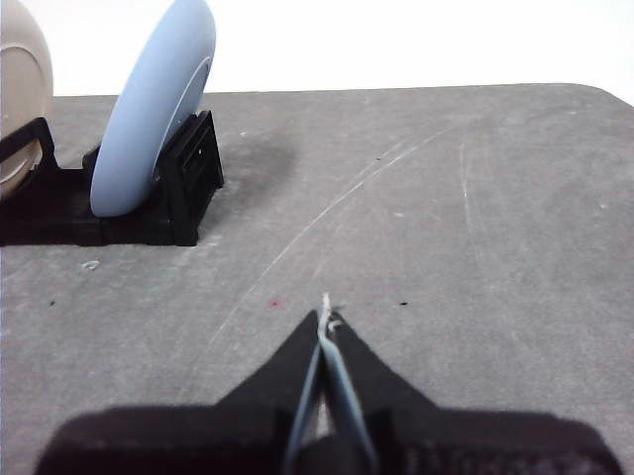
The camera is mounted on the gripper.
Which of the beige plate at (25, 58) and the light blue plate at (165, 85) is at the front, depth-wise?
light blue plate
